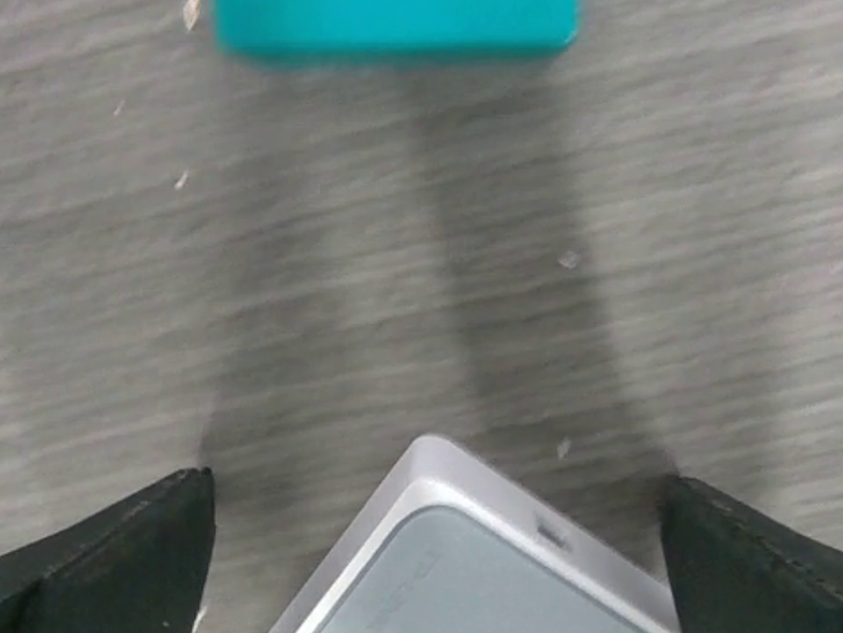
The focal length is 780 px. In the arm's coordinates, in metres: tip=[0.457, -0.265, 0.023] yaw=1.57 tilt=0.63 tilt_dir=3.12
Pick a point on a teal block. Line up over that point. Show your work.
Teal block: at (304, 8)
Where the gripper would land: (436, 488)
Gap right in the picture ~ -0.017 m
Gap up in the picture ~ 0.079 m
Picture right, in the arm's axes = (cos(yaw), sin(yaw)) = (cos(1.57), sin(1.57)) = (0.001, 1.000)
Picture up, in the arm's axes = (-sin(yaw), cos(yaw)) = (-1.000, 0.001)
Move = gap right * picture right + gap up * picture up = -0.017 * (0.001, 1.000) + 0.079 * (-1.000, 0.001) = (-0.079, -0.017) m
Target = tip + move = (0.457, -0.265) + (-0.079, -0.017) = (0.378, -0.282) m
Length of the move = sqrt((-0.079)**2 + (-0.017)**2) = 0.081 m
Lined up before moving (within 0.02 m)? 0.081 >= 0.02, so no
